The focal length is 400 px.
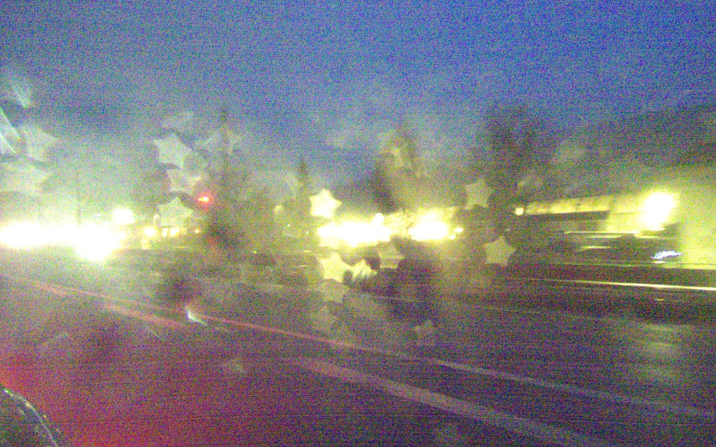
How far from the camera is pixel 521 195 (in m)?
47.0

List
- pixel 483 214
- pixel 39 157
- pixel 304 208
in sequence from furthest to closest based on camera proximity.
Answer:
1. pixel 304 208
2. pixel 483 214
3. pixel 39 157

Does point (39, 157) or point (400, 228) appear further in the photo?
point (400, 228)

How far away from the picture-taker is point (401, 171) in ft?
158

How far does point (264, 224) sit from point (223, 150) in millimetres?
51595

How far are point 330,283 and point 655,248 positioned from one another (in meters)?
40.9

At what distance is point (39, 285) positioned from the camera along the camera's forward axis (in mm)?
12338

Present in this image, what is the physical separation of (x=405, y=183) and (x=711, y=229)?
27042mm

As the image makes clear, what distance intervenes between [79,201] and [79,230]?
3577 mm

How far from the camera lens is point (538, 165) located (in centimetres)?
4539

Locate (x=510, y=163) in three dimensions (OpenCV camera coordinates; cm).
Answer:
(1869, -717, 4864)

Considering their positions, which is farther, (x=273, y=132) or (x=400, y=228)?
(x=400, y=228)

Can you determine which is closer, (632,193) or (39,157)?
(39,157)

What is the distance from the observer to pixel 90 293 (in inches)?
402

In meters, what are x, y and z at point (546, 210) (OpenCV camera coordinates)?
(22.90, -1.58, 48.36)

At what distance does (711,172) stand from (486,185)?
25.3m

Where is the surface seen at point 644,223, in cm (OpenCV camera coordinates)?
(3894, 4, 5416)

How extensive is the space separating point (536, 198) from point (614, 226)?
62.8 ft

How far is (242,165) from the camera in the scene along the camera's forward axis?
1080 inches

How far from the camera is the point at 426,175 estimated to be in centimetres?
4918

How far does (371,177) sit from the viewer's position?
52.5m

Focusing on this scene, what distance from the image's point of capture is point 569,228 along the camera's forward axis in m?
61.5

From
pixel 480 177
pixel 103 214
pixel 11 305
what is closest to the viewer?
pixel 11 305
